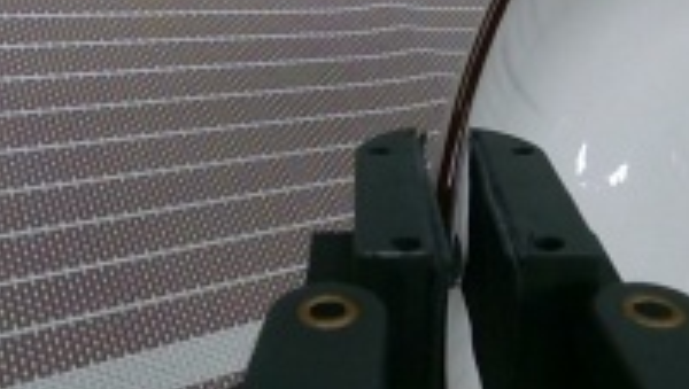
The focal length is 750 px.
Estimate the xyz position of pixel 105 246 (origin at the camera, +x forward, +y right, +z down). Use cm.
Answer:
(19.3, -6.0, 1.3)

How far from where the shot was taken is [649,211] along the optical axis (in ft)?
0.545

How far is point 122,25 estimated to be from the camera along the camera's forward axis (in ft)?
0.786

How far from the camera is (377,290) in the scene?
0.259 feet

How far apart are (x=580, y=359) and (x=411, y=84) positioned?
0.686 feet

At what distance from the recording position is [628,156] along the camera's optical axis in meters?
0.164

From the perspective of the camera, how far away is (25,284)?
180 millimetres

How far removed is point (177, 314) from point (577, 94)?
0.109m

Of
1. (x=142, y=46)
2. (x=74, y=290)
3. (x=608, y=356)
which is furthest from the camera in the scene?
(x=142, y=46)

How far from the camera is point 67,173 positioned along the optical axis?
0.661 ft

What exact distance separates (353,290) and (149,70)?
6.95 inches

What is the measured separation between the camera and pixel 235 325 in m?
0.193

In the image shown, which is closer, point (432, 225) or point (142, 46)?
point (432, 225)

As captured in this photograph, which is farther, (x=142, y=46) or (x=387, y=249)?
(x=142, y=46)

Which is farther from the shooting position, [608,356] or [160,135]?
[160,135]

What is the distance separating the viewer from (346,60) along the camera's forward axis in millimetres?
270

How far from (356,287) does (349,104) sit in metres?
0.186

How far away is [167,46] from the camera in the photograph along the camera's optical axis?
24.1 cm

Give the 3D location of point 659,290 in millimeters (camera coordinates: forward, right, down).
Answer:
(73, 31, 10)

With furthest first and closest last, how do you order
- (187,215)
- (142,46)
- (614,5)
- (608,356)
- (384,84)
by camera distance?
(384,84) → (142,46) → (187,215) → (614,5) → (608,356)

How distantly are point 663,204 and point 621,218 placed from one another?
1.2 centimetres

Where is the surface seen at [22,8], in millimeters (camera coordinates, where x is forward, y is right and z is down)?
(229, -98, -57)

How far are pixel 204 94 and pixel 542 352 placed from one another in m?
0.177
